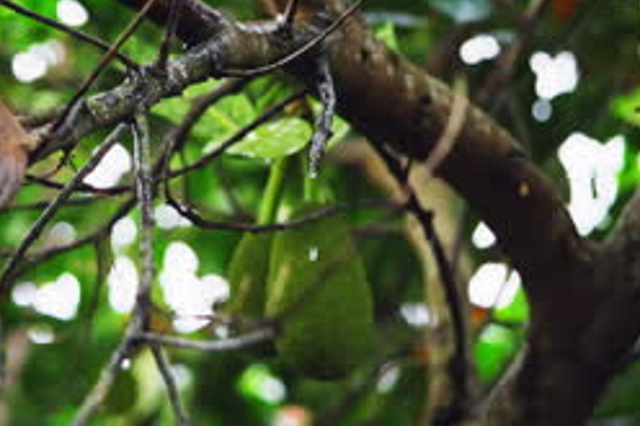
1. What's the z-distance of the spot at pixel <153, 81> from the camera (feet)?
3.9 ft.
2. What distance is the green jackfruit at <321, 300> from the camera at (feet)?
4.9 ft.
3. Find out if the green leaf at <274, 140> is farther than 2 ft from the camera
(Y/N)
Y.
